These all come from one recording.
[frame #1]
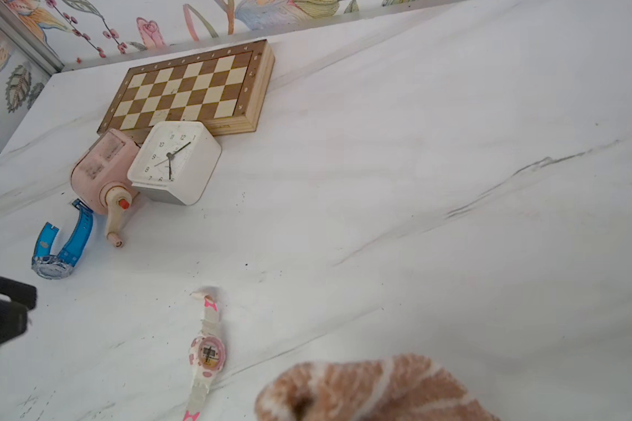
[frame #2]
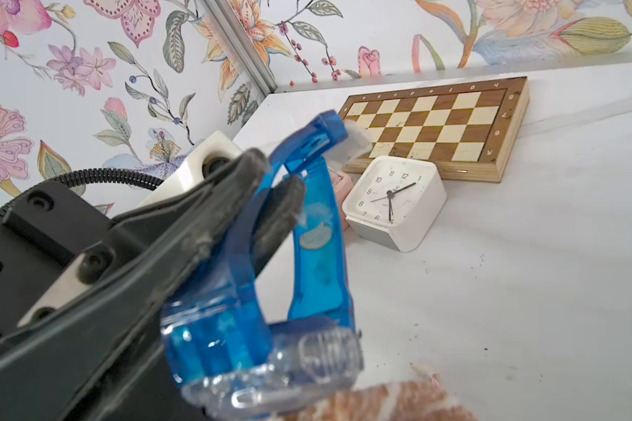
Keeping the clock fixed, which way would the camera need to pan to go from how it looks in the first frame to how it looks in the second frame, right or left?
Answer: Left
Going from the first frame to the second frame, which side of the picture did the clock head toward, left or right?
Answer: Right
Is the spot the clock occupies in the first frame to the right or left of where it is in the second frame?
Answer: Left
